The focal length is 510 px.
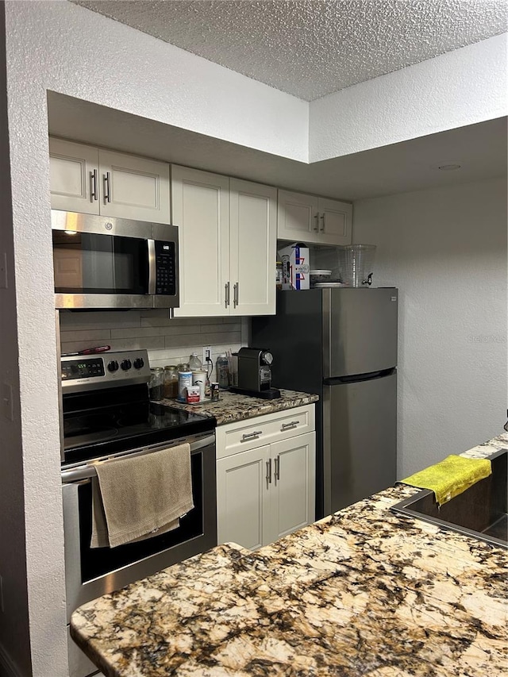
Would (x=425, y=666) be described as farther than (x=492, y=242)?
No

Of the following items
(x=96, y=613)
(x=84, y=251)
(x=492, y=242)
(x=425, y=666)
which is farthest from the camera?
(x=492, y=242)

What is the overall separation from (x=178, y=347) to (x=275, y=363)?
61 centimetres

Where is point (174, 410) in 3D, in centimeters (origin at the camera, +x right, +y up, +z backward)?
(-39, -35, -248)

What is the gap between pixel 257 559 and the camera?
1.04m

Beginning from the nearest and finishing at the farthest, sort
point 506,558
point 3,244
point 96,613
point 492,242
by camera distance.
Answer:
point 96,613 → point 506,558 → point 3,244 → point 492,242

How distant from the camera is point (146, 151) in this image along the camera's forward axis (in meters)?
2.29

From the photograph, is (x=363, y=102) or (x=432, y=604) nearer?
(x=432, y=604)

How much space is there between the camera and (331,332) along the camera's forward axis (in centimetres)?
283

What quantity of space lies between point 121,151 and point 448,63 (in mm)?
1411

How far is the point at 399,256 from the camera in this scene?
3.32 m

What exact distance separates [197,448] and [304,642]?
1.53 metres

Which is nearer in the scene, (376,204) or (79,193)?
(79,193)

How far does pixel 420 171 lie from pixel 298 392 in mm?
1382

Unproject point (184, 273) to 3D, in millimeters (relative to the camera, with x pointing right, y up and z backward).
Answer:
(-346, 325, -2543)

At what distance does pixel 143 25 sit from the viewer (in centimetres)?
182

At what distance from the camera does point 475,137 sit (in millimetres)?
2133

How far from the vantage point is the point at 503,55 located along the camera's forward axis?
6.18 feet

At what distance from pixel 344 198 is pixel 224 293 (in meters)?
1.23

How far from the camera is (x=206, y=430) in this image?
2326 millimetres

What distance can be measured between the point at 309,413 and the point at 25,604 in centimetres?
165

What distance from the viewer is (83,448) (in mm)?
1865

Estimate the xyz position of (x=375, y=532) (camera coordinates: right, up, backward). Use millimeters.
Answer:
(273, -437, -1151)
